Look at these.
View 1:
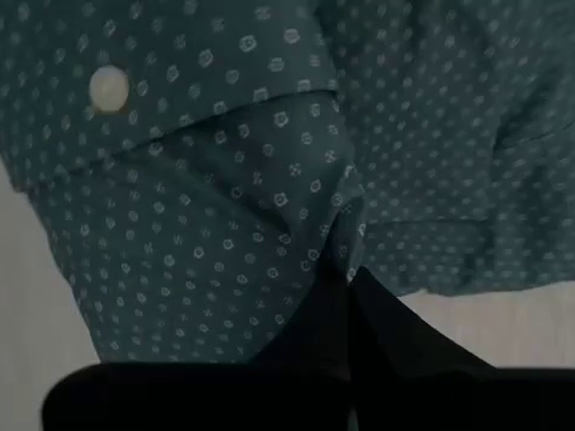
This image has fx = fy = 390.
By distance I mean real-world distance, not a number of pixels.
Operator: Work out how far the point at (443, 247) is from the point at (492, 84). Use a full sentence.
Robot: The distance separating the point at (443, 247) and the point at (492, 84) is roughly 0.082 metres.
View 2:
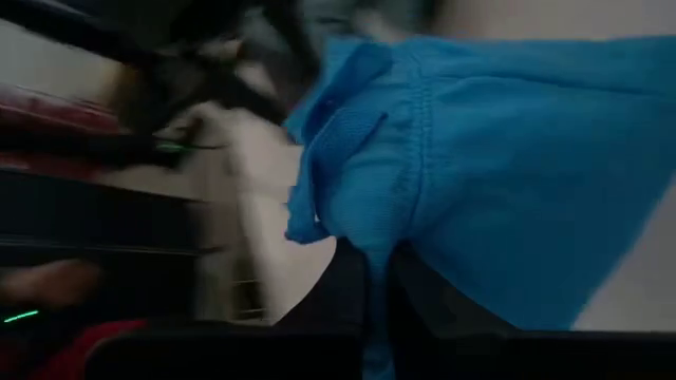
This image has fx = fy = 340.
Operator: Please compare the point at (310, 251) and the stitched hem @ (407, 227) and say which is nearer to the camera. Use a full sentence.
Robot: Comparing how far the point at (310, 251) and the stitched hem @ (407, 227) are from the camera, the nearer is the stitched hem @ (407, 227).
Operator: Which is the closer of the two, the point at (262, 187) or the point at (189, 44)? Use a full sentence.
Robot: In the depth comparison of the point at (262, 187) and the point at (189, 44), the closer one is the point at (189, 44).
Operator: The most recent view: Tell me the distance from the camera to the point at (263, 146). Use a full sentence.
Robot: The distance between the lens and the point at (263, 146) is 0.557 metres.
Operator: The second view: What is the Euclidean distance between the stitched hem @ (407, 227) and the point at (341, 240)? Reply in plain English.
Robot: Straight-line distance, the stitched hem @ (407, 227) to the point at (341, 240): 0.020 metres.
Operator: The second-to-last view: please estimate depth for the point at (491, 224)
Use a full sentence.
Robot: The camera sees the point at (491, 224) at a depth of 0.195 metres.
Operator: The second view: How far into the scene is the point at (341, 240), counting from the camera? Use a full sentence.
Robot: The z-distance from the camera to the point at (341, 240) is 0.102 metres.
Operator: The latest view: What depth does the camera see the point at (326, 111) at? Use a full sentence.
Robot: The distance from the camera to the point at (326, 111) comes out to 0.113 metres.
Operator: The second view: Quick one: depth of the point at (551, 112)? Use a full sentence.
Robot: The scene depth at the point at (551, 112) is 0.102 metres.
